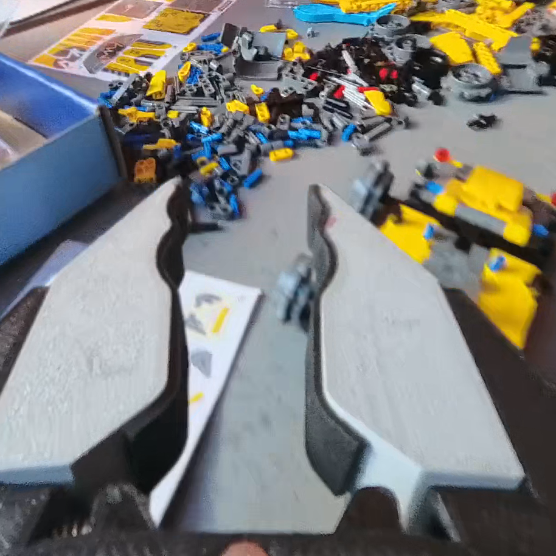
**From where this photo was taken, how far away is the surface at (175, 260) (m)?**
The depth is 0.114 meters.

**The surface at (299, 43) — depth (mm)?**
422 millimeters.

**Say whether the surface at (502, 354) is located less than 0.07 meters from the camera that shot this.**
No

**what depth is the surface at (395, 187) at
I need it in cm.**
That's 31.7 centimeters.

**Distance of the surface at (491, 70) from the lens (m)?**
Approximately 0.379 meters.

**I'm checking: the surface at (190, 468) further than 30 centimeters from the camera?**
No

